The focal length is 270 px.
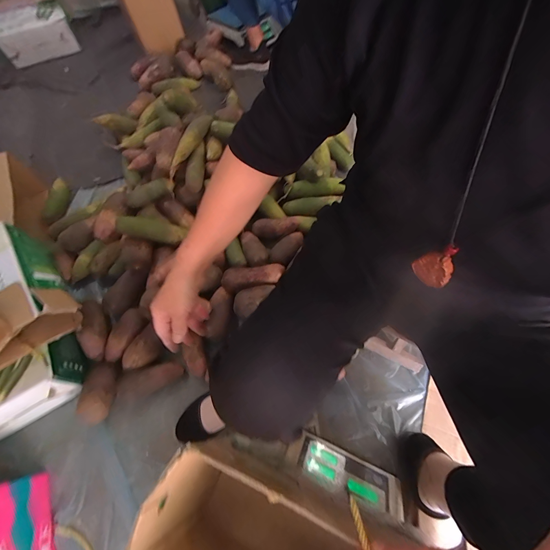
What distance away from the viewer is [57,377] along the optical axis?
591 millimetres

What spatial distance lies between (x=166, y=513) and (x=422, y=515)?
0.458 meters

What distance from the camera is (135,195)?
80.0cm

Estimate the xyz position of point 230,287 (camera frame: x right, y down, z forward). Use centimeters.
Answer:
(-11.9, 3.2, 72.9)

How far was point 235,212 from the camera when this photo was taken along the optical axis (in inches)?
14.98

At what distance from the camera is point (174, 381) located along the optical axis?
26.42 inches

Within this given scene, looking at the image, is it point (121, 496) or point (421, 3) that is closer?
point (421, 3)

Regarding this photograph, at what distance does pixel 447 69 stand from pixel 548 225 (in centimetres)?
11.8

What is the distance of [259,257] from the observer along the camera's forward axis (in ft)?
2.570

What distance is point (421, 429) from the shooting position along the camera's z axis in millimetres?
597

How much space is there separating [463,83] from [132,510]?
850mm

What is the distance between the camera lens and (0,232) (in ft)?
1.950

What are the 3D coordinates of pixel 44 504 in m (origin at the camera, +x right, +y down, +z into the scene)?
(-0.494, 0.491, 0.579)

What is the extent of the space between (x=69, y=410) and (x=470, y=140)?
0.920 meters

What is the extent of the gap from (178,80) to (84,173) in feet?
1.889

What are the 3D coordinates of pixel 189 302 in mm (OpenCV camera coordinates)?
(-121, 40, 385)

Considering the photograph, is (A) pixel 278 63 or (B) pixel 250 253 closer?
(A) pixel 278 63

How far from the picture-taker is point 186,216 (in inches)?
33.98

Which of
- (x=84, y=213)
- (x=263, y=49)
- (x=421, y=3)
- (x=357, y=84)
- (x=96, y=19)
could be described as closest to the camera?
(x=421, y=3)

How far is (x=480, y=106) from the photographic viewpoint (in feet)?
0.512

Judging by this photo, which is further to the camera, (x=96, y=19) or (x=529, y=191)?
(x=96, y=19)

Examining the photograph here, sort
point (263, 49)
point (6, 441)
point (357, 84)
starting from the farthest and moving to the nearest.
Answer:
point (263, 49)
point (6, 441)
point (357, 84)

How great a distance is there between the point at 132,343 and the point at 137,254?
231 mm
